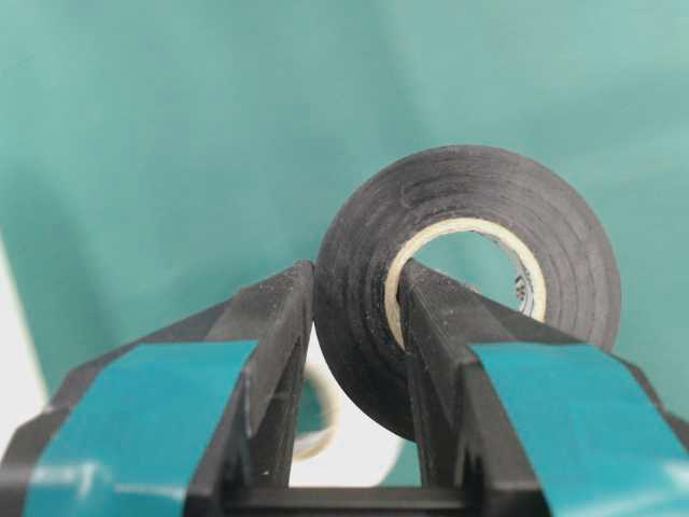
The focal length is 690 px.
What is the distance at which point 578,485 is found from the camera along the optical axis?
6.5 centimetres

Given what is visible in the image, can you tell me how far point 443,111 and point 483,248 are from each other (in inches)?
1.98

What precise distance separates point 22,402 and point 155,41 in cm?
14.3

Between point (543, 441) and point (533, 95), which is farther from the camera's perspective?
point (533, 95)

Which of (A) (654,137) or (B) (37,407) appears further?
(B) (37,407)

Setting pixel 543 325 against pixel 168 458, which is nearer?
pixel 168 458

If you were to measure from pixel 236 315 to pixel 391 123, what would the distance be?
0.145 meters

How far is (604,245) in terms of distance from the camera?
14.0 cm

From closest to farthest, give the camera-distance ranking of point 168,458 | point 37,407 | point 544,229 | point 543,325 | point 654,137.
point 168,458
point 543,325
point 544,229
point 654,137
point 37,407

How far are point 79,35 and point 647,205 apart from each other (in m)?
0.215

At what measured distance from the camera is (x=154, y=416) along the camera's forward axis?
0.247ft

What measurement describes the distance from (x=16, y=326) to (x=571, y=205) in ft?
0.682

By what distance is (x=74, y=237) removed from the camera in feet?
0.840

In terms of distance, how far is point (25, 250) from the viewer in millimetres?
258

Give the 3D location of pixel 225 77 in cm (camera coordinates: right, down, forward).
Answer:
(-4.0, -6.5, 25.1)

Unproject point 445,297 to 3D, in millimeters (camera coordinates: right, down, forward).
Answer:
(19, 8, 118)

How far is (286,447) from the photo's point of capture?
13.3 cm

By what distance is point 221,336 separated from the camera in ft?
0.340

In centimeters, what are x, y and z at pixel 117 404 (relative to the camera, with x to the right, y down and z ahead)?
(-2.4, 1.7, 7.6)

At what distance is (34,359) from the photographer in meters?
0.256

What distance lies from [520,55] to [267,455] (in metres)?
0.177

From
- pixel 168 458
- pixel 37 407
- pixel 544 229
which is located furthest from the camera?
pixel 37 407

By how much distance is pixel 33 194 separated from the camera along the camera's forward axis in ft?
0.847
